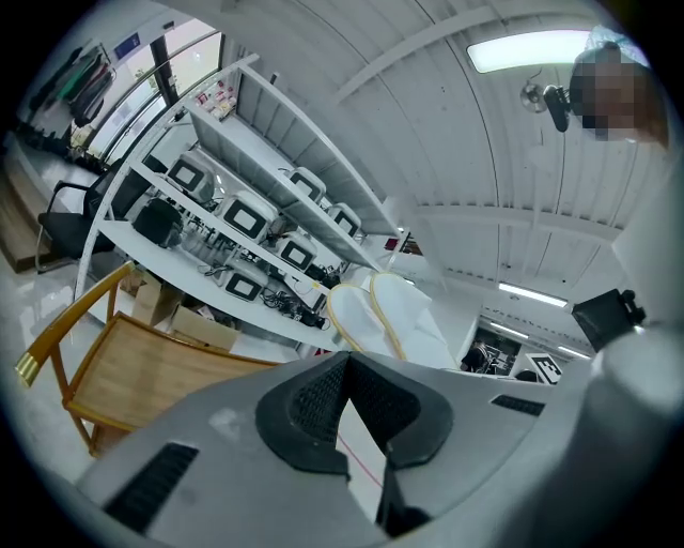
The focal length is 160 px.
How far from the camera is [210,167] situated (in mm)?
721

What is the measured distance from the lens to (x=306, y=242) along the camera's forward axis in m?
1.191

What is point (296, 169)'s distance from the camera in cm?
100.8

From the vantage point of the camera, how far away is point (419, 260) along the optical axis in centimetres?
429.2

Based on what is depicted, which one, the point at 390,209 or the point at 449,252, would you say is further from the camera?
the point at 449,252

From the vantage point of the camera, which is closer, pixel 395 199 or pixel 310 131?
pixel 310 131

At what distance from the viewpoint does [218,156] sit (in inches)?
36.19

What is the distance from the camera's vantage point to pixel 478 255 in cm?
247.2

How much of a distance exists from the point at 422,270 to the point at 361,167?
10.967 ft

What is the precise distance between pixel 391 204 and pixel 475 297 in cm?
381.6

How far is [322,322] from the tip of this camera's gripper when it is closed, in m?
1.593

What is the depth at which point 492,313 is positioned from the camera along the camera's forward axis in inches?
152.74

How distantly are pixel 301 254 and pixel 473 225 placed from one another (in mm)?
2463

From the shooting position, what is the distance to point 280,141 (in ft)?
3.598

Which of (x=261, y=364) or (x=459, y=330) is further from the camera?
(x=459, y=330)

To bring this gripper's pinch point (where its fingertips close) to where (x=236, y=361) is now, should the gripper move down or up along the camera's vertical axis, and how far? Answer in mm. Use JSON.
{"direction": "down", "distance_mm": 226}

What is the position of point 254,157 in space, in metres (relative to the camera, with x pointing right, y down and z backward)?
(-0.496, -0.633, -0.700)

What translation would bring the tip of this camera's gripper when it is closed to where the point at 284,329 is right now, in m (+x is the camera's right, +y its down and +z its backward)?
(-0.459, 0.352, -1.006)

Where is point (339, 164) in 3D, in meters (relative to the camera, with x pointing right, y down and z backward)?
(-0.051, -0.820, -1.071)

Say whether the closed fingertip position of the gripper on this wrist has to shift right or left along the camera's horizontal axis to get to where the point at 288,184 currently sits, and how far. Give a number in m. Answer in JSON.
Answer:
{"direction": "left", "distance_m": 0.346}

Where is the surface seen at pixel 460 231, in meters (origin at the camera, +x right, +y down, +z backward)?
(1.884, -0.703, -2.312)

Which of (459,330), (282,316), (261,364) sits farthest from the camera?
(459,330)

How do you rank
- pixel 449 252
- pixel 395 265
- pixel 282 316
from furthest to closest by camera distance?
pixel 395 265
pixel 449 252
pixel 282 316

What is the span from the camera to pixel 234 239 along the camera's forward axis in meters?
0.756

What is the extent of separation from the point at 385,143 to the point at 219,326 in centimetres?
248.1

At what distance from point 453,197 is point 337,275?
188.4cm

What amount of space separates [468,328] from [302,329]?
14.411 ft
